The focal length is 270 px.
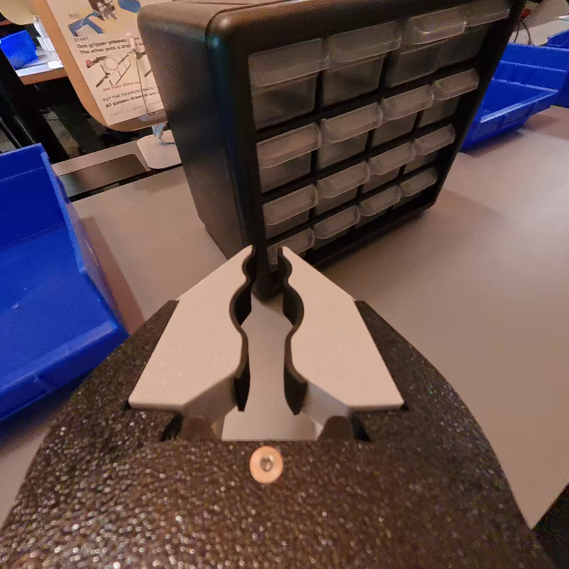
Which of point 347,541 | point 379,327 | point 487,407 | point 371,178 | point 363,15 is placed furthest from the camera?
point 371,178

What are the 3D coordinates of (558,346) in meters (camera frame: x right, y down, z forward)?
(0.229, 0.052, 0.246)

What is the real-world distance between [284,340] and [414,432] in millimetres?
196

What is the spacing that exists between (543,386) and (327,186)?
230 millimetres

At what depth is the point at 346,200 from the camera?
0.271 m

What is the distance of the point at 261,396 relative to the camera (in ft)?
0.732

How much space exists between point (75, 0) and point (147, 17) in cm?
25.5

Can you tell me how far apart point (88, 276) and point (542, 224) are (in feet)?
1.565

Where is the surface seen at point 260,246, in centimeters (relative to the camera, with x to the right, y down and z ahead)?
(-2.0, -3.1, 22.2)

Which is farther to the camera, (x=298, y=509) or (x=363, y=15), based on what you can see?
(x=363, y=15)

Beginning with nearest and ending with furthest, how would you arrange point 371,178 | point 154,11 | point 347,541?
point 347,541 < point 154,11 < point 371,178

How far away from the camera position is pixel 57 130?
7.842 feet

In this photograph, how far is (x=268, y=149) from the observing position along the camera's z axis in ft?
0.581

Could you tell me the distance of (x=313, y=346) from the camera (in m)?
0.080

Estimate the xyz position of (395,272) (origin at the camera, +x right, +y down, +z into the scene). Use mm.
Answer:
(119, -13, 304)

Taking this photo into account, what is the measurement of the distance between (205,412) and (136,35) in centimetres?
49.8

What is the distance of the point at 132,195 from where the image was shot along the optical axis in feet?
1.381

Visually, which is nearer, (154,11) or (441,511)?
(441,511)

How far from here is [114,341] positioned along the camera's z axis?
0.215 meters

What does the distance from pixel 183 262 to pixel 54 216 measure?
0.718 ft

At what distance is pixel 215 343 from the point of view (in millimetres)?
79

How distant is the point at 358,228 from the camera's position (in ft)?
1.050

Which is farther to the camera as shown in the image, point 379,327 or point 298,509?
point 379,327
